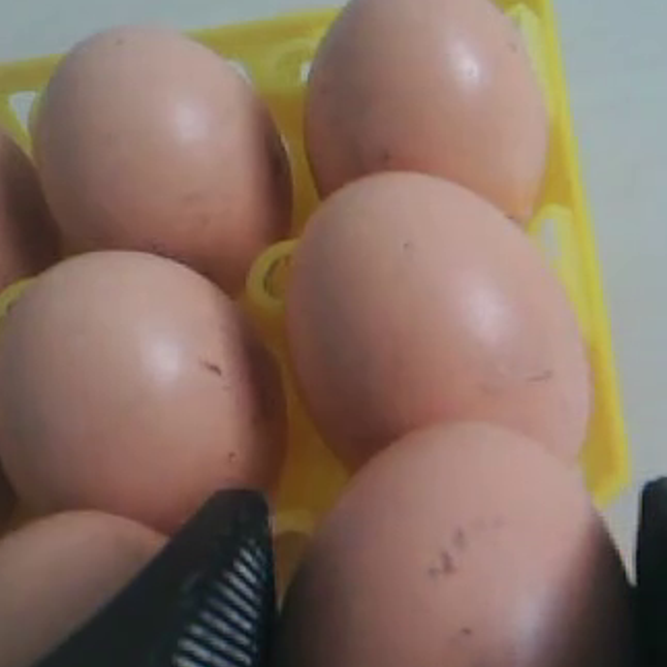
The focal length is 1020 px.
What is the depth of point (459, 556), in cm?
9.7
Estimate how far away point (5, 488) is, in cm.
16.6
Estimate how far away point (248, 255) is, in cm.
17.5
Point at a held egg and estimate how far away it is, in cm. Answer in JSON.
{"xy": [453, 647], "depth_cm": 9.3}
